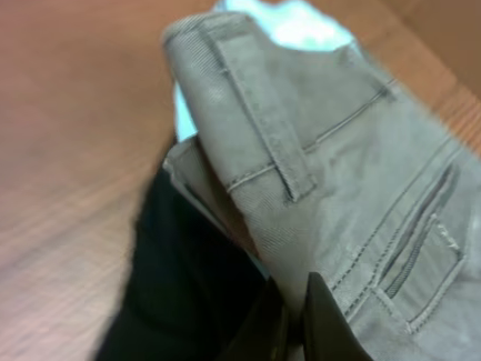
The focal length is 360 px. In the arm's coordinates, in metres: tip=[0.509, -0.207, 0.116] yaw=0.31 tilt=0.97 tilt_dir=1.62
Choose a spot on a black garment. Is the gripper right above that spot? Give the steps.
Black garment: pixel (181, 284)
Going straight down, the gripper lands at: (220, 319)
Offset right in the image ~ -0.021 m
Offset up in the image ~ 0.016 m
Image right, in the arm's axes = (cos(yaw), sin(yaw)) = (cos(0.31), sin(0.31)) = (0.952, 0.305)
Image up, in the arm's axes = (-sin(yaw), cos(yaw)) = (-0.305, 0.952)
Move = offset right * image right + offset up * image up = -0.021 * (0.952, 0.305) + 0.016 * (-0.305, 0.952) = (-0.025, 0.009) m
New position = tip + move = (0.509, -0.207) + (-0.025, 0.009) = (0.484, -0.198) m
Distance to move = sqrt((-0.025)**2 + 0.009**2) = 0.027 m
Lined up (within 0.02 m)? 0.027 >= 0.02, so no
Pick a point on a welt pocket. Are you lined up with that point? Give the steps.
Welt pocket: pixel (420, 240)
Going straight down, the gripper lands at: (220, 319)
Offset right in the image ~ 0.109 m
Offset up in the image ~ 0.044 m
Image right, in the arm's axes = (cos(yaw), sin(yaw)) = (cos(0.31), sin(0.31)) = (0.952, 0.305)
Image up, in the arm's axes = (-sin(yaw), cos(yaw)) = (-0.305, 0.952)
Move = offset right * image right + offset up * image up = 0.109 * (0.952, 0.305) + 0.044 * (-0.305, 0.952) = (0.090, 0.075) m
New position = tip + move = (0.509, -0.207) + (0.090, 0.075) = (0.599, -0.132) m
Distance to move = sqrt(0.090**2 + 0.075**2) = 0.117 m
Lined up (within 0.02 m)? 0.117 >= 0.02, so no
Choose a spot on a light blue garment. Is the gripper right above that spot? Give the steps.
Light blue garment: pixel (277, 21)
Going straight down, the gripper lands at: (220, 319)
Offset right in the image ~ 0.023 m
Offset up in the image ~ 0.226 m
Image right, in the arm's axes = (cos(yaw), sin(yaw)) = (cos(0.31), sin(0.31)) = (0.952, 0.305)
Image up, in the arm's axes = (-sin(yaw), cos(yaw)) = (-0.305, 0.952)
Move = offset right * image right + offset up * image up = 0.023 * (0.952, 0.305) + 0.226 * (-0.305, 0.952) = (-0.047, 0.222) m
New position = tip + move = (0.509, -0.207) + (-0.047, 0.222) = (0.462, 0.015) m
Distance to move = sqrt((-0.047)**2 + 0.222**2) = 0.227 m
Lined up (within 0.02 m)? 0.227 >= 0.02, so no
